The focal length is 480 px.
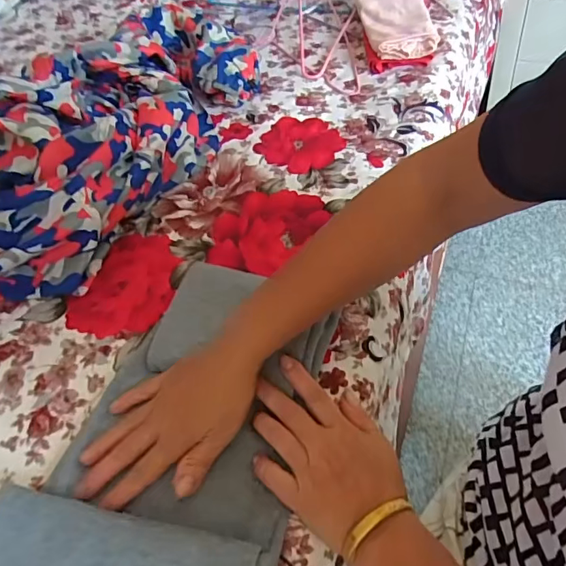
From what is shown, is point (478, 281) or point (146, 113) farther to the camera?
point (478, 281)

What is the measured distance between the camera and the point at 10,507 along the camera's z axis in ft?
1.339

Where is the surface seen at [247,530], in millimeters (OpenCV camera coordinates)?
(-21, 170, 376)

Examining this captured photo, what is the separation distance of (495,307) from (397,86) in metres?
0.538

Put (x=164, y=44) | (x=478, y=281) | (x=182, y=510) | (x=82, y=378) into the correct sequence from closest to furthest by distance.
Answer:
1. (x=182, y=510)
2. (x=82, y=378)
3. (x=164, y=44)
4. (x=478, y=281)

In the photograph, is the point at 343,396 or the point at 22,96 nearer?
the point at 343,396

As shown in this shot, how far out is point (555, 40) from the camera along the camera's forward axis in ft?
2.998

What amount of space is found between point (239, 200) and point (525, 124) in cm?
38.6

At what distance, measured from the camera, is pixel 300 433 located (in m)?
0.399

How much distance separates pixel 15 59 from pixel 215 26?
0.427 meters

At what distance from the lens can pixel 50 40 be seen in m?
0.930

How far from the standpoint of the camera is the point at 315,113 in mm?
666

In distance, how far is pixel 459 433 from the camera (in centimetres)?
86.2

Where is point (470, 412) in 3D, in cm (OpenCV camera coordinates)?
(34.1, 22.6, 87.0)

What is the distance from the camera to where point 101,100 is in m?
0.633

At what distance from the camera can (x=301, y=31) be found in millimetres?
800

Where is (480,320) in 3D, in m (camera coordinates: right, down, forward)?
(0.410, 0.073, 0.965)

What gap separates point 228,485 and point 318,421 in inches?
3.20

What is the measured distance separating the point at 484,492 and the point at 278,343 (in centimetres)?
20.6

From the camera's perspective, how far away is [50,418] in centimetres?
47.0

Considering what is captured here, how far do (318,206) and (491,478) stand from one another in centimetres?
32.3

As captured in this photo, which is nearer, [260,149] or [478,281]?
[260,149]

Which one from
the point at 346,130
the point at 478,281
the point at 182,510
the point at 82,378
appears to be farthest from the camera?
the point at 478,281
